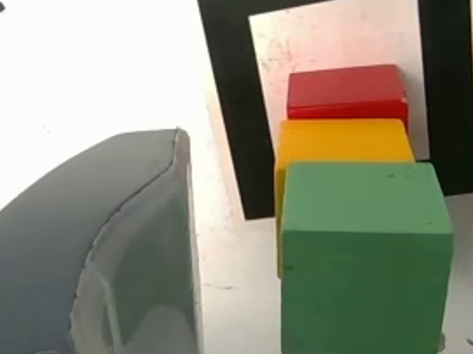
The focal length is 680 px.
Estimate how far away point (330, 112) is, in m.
0.23
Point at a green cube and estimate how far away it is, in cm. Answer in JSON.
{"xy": [365, 225], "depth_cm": 16.5}
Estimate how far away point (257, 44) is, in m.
0.27
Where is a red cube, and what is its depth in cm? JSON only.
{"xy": [334, 93], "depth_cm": 24.1}
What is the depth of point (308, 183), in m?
0.18
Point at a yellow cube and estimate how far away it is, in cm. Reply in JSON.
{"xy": [302, 138], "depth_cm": 21.8}
